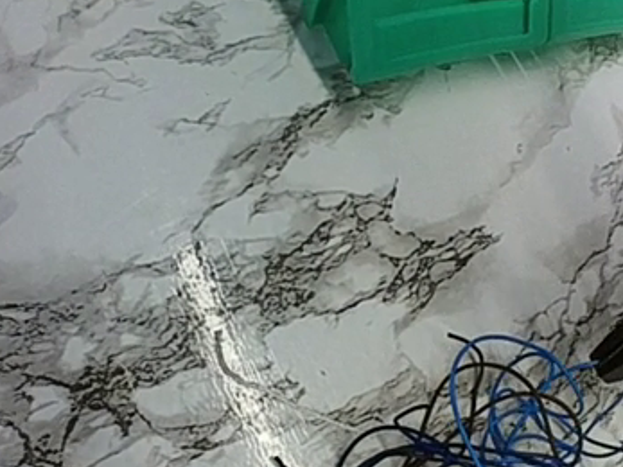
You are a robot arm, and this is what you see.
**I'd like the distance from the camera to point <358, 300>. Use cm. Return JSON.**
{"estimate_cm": 26.4}

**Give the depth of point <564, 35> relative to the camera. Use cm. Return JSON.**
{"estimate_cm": 30.9}

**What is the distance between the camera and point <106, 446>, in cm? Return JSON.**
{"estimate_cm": 22.2}

